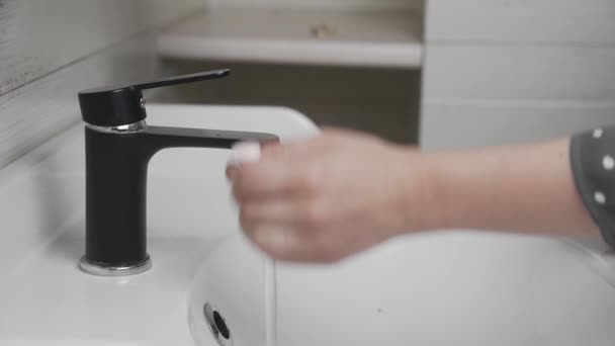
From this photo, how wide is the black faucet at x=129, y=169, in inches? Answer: 5.6 in
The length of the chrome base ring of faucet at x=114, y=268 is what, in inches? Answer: 2.0 in
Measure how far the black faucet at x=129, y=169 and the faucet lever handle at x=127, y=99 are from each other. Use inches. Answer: 2.0 in
